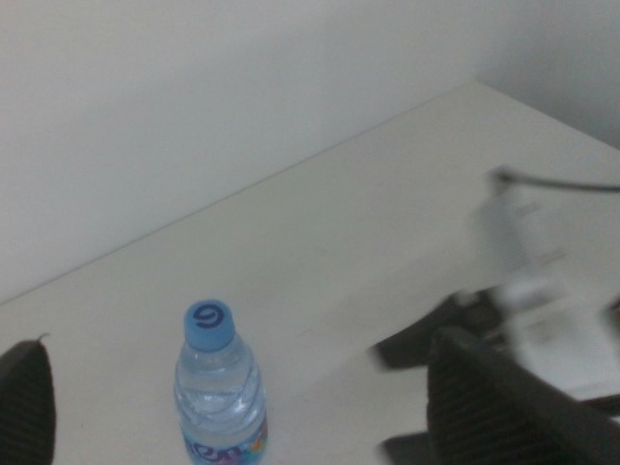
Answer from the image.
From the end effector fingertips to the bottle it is 28.1 cm.
